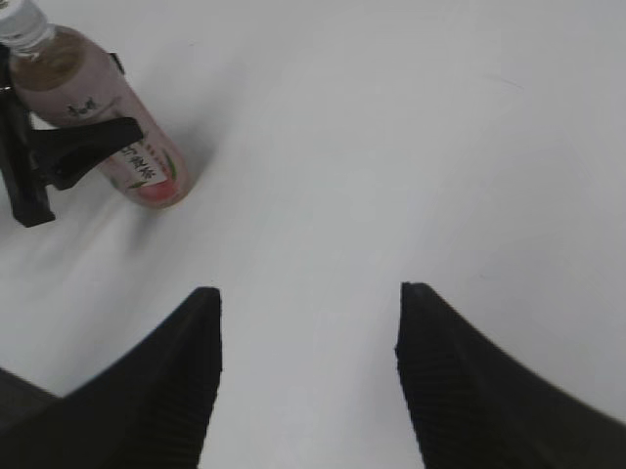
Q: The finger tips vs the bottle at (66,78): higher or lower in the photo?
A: lower
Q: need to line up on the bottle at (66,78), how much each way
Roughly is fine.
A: left 14cm; up 3cm
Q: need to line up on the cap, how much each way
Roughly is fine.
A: left 15cm; up 6cm
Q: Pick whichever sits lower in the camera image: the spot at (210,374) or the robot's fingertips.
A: the spot at (210,374)
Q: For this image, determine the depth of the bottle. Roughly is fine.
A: about 29cm
